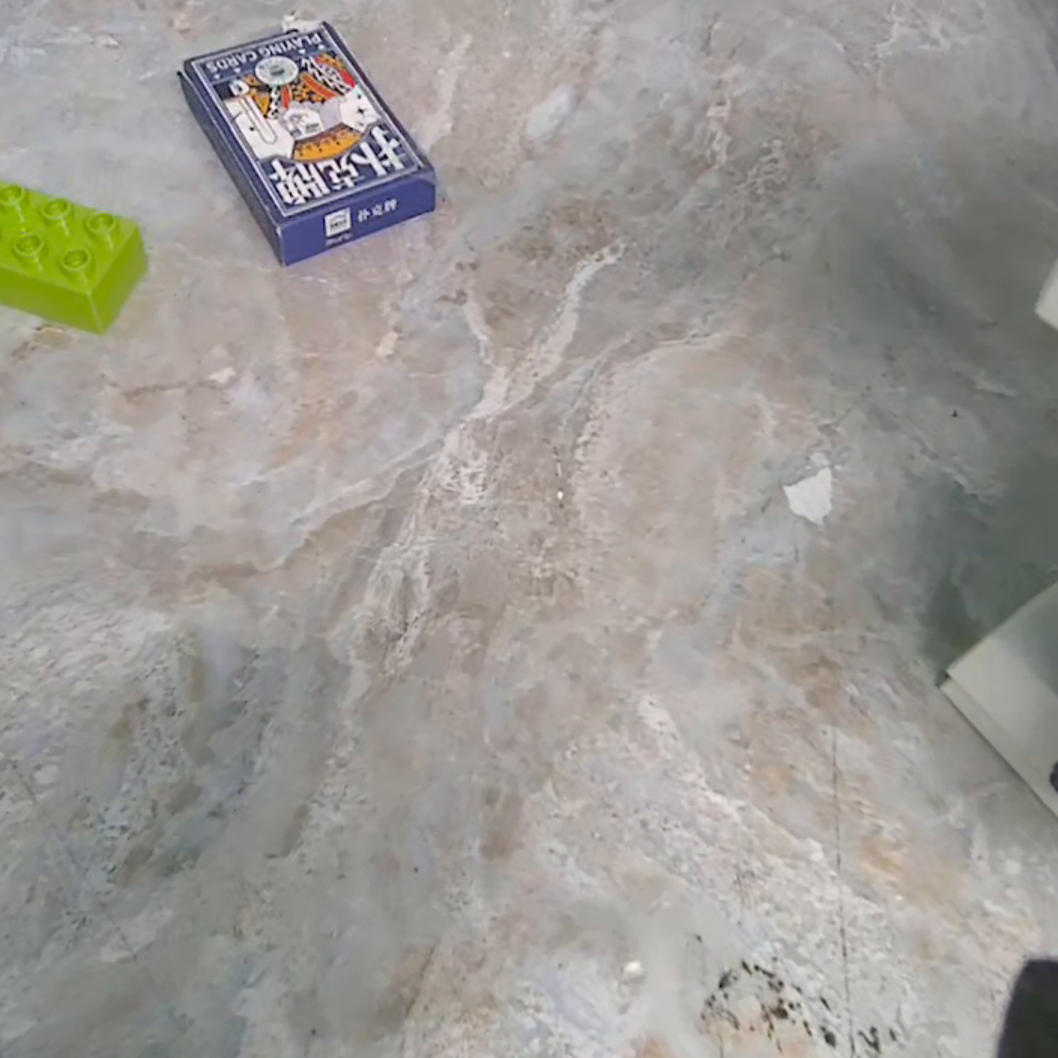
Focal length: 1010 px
* **the green brick at column 18, row 245 camera distance:** 32.0 cm
* **depth at the blue card pack at column 328, row 170:** 35.2 cm
* **gripper opening for the blue card pack at column 328, row 170:** 6.2 cm
